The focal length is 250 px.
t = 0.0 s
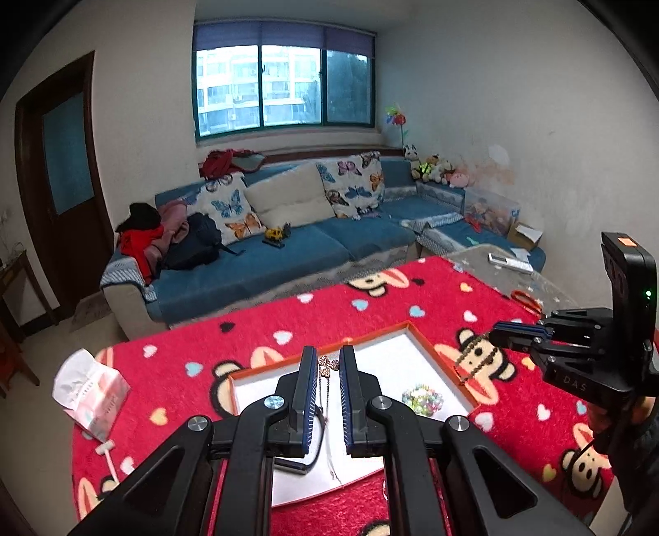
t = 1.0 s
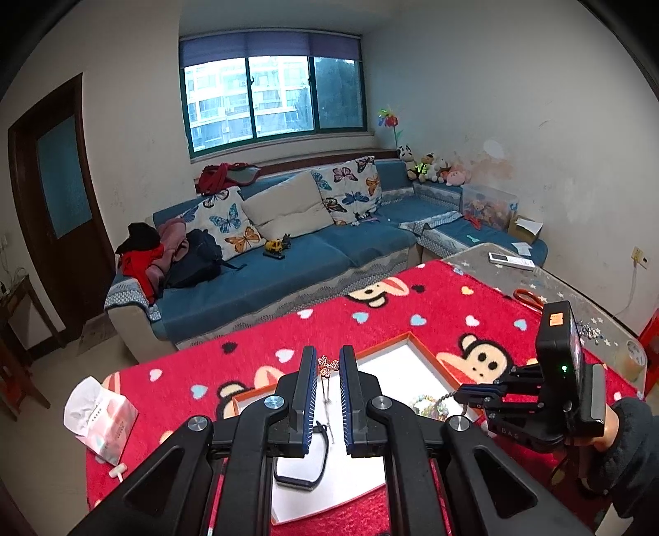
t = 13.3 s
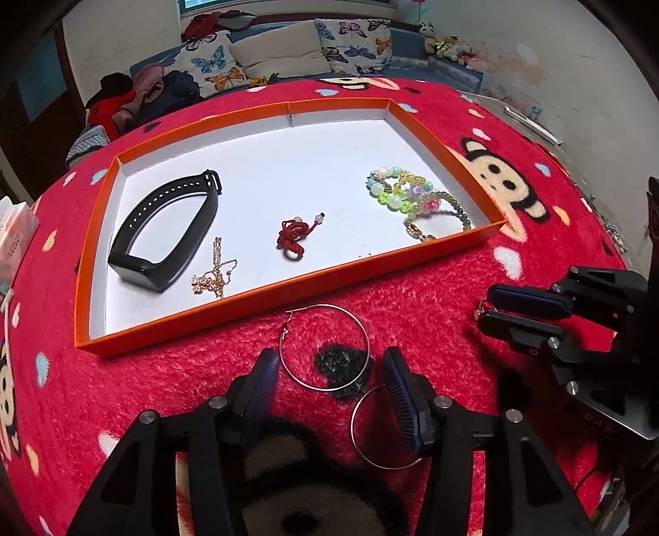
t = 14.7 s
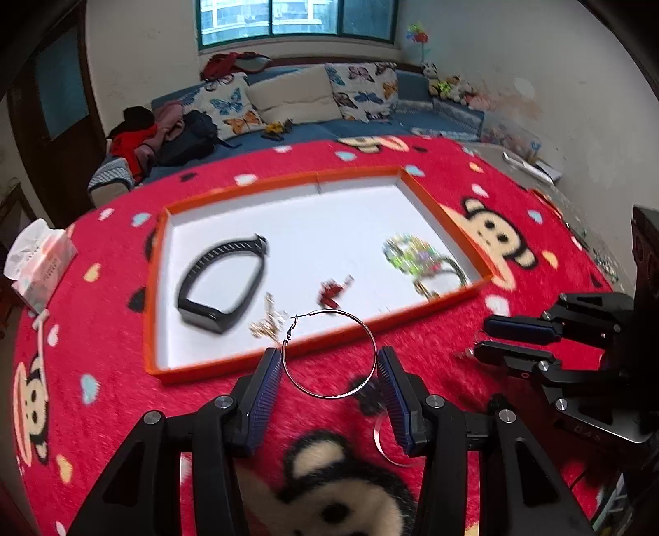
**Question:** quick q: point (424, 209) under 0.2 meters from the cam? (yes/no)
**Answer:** no

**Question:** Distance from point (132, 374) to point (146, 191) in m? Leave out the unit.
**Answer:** 0.3

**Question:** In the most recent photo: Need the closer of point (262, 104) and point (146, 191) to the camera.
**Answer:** point (146, 191)

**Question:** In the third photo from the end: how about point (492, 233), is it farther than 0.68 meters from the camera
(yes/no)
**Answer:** yes

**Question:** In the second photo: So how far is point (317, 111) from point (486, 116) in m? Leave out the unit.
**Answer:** 1.8

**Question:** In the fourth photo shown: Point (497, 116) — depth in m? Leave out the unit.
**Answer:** 1.3

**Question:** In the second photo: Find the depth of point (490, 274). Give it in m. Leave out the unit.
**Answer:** 0.6

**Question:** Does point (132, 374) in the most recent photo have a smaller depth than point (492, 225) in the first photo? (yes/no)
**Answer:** yes

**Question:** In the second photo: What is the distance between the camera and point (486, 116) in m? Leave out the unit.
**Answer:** 1.4

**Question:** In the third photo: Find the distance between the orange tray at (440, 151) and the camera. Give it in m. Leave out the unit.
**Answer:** 0.2

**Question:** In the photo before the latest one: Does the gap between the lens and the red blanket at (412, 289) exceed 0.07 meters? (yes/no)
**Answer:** yes

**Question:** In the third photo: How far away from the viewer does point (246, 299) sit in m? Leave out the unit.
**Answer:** 0.1

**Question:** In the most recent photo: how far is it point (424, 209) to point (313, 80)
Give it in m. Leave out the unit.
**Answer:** 1.7

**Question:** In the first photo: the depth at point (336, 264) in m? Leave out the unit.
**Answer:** 1.4

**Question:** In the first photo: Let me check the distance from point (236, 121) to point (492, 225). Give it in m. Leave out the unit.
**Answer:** 2.5

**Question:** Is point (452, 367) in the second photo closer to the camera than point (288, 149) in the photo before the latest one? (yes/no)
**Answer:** no

